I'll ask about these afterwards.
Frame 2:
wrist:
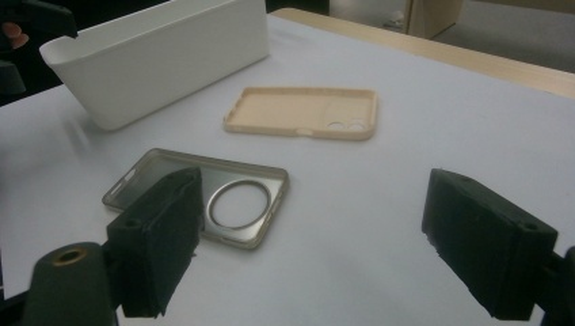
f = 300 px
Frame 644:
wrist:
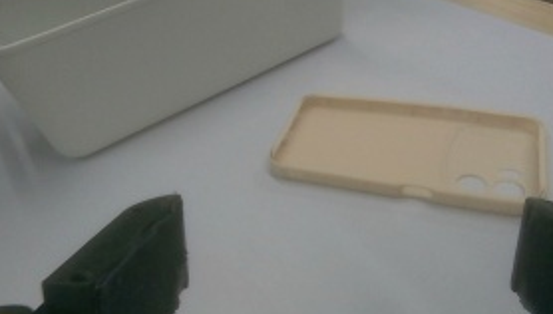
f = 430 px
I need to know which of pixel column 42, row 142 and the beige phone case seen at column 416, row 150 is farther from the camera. pixel column 42, row 142
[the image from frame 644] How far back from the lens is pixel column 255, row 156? Pixel column 255, row 156 sits about 304 millimeters away.
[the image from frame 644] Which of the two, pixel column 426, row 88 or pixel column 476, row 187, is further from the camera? The more distant is pixel column 426, row 88.
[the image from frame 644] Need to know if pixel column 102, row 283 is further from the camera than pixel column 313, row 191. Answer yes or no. no
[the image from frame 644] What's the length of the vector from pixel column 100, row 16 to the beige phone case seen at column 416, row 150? They're about 217 millimeters apart.
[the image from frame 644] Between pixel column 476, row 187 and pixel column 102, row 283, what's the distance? 235 millimeters or so.
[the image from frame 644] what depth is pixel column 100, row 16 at Maybe 282 millimeters.
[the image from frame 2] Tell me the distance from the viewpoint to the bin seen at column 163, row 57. The camera is 353 millimeters from the bin seen at column 163, row 57.
